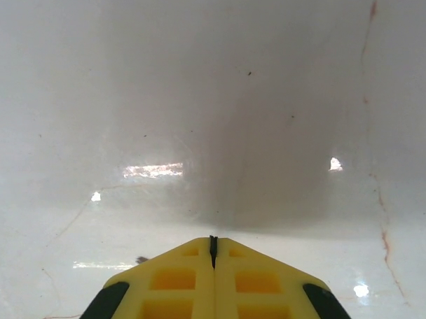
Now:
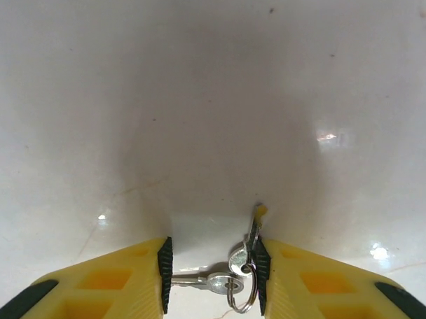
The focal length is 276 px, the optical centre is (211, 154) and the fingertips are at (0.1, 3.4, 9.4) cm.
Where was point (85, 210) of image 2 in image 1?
[76, 195]
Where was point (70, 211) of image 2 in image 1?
[64, 193]
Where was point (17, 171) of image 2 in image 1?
[28, 152]
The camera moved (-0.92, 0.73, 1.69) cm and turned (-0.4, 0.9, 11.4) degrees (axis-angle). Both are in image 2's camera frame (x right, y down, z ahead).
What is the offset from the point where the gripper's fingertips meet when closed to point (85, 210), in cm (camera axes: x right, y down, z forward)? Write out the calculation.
In image 1: (76, 195)
Lens distortion: small
Corrected for the turn = (76, 195) rotated by (0.4, -0.9, -11.4) degrees = (81, 220)
Parallax in y = 220 - 210 = 10 px
Pixels from centre = 220 - 154 = 66 px
Depth = (focal length * move down - pixels from centre * move ahead) / parallax = (276 * 0.73 - 66 * 1.69) / 10 = (201.48 - 111.54) / 10 = 89.94 / 10 = 9.0 cm
Right of the camera = (x - centre x) * depth / focal length = (85 - 211) * 9.0 / 276 = -4.1 cm
Down from the camera = (y - centre y) * depth / focal length = (210 - 154) * 9.0 / 276 = 1.8 cm
From the fingertips = (right, down, depth) - fingertips = (-4.1, 1.8, 9.0) - (0.1, 3.4, 9.4) = (-4.2, -1.6, -0.4) cm
Between the fingers? maybe
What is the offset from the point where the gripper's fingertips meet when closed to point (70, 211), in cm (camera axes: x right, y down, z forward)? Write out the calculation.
In image 1: (64, 193)
Lens distortion: small
Corrected for the turn = (64, 193) rotated by (0.4, -0.9, -11.4) degrees = (69, 220)
Parallax in y = 220 - 211 = 9 px, too small to triangulate
Depth by eye: about 9.2 cm
Right of the camera = (x - centre x) * depth / focal length = (70 - 211) * 9.2 / 276 = -4.7 cm
Down from the camera = (y - centre y) * depth / focal length = (211 - 154) * 9.2 / 276 = 1.9 cm
From the fingertips = (right, down, depth) - fingertips = (-4.7, 1.9, 9.2) - (0.1, 3.4, 9.4) = (-4.8, -1.5, -0.2) cm
Between the fingers? maybe
